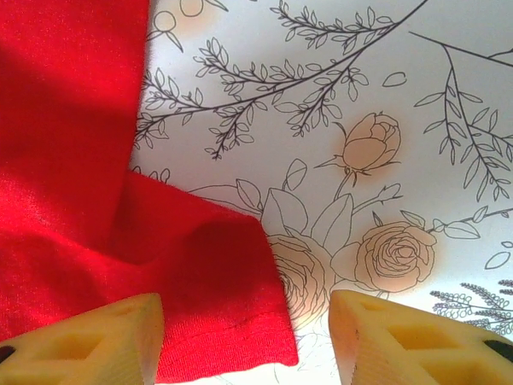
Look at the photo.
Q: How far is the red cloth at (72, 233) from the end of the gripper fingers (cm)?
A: 6 cm
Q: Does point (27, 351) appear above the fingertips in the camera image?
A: no
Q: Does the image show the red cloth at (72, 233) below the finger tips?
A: no
